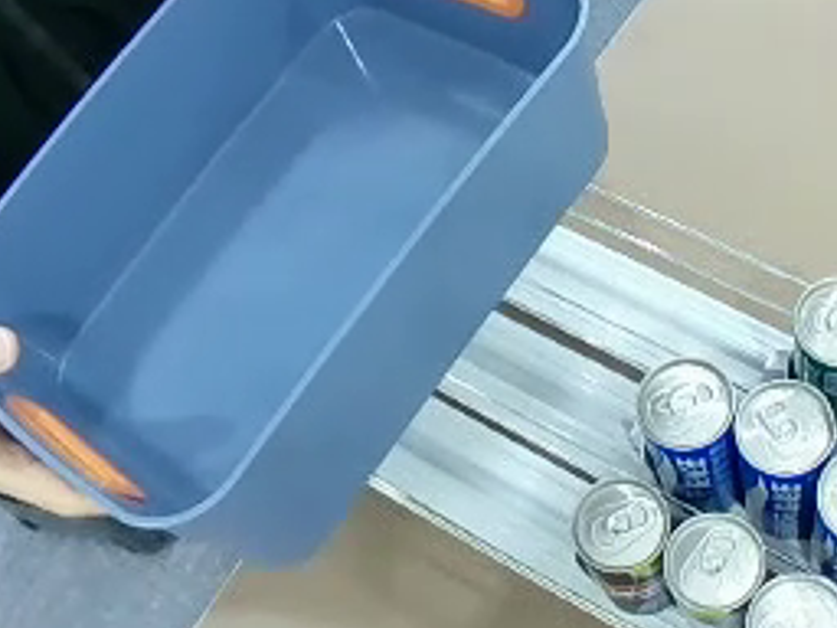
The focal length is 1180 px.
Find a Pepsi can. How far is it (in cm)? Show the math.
Position in the image: (681, 403)
Opposite edges: (646, 438), (731, 435)
Size in the image = √((731 - 646)² + (438 - 435)²) = 85 px
Physical size ≈ 4.3 cm
Distance = focal length × physical size / size in the image = 1180 × 4.3 / 85 = 59.7 cm
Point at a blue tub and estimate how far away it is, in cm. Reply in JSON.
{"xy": [240, 266], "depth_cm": 56.6}
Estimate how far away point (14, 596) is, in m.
1.774
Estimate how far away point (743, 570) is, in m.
0.579
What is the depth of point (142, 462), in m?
0.522
